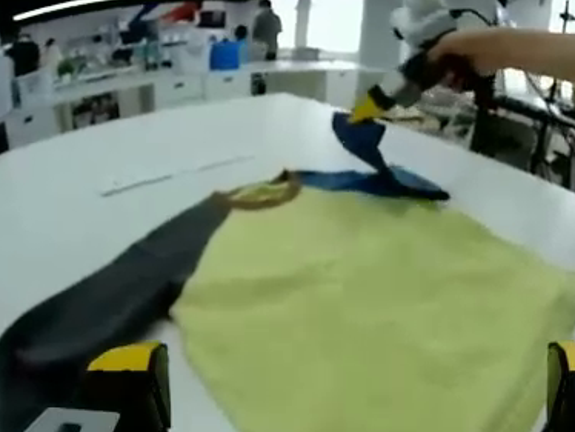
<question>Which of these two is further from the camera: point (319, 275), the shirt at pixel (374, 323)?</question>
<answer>point (319, 275)</answer>
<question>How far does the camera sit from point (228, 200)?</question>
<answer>42.1 centimetres</answer>
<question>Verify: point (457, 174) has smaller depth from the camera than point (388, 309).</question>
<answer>no</answer>
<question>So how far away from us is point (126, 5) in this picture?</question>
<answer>471.9 centimetres</answer>
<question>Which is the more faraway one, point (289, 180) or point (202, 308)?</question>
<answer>point (289, 180)</answer>
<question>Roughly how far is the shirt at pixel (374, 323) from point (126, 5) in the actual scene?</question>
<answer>685.2 centimetres</answer>
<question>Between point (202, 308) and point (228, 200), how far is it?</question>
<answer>18.8 centimetres</answer>
